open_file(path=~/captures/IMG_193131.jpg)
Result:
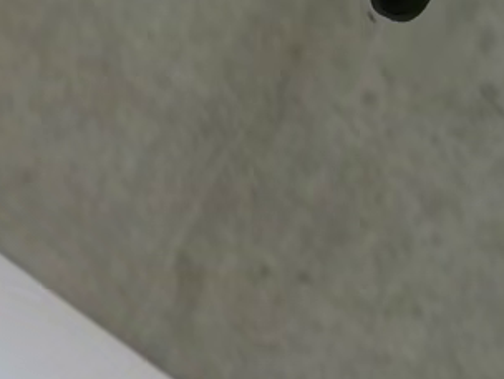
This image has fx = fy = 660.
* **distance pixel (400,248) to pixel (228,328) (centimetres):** 19.1
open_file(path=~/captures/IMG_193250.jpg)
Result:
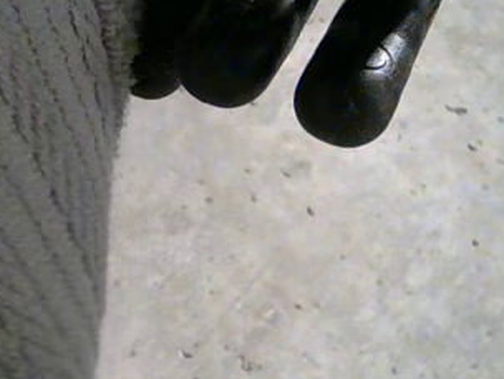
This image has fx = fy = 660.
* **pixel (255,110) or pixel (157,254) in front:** pixel (157,254)
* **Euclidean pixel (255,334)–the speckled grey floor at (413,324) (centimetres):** 15.0
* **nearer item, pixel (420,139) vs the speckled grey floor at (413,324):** speckled grey floor at (413,324)
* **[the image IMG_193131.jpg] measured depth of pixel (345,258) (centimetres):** 66.3
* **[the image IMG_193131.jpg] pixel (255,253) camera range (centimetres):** 68.8
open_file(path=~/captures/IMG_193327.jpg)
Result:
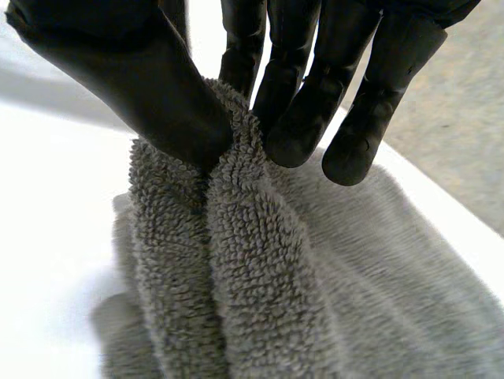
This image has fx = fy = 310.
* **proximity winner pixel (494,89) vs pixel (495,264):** pixel (495,264)
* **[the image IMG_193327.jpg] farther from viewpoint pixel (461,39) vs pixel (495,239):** pixel (461,39)
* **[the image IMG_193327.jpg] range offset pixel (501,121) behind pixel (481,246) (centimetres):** 8.7
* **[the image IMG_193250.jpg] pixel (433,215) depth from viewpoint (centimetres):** 68.9
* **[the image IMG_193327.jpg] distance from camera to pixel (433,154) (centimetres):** 64.8
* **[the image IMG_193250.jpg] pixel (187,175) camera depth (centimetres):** 61.8
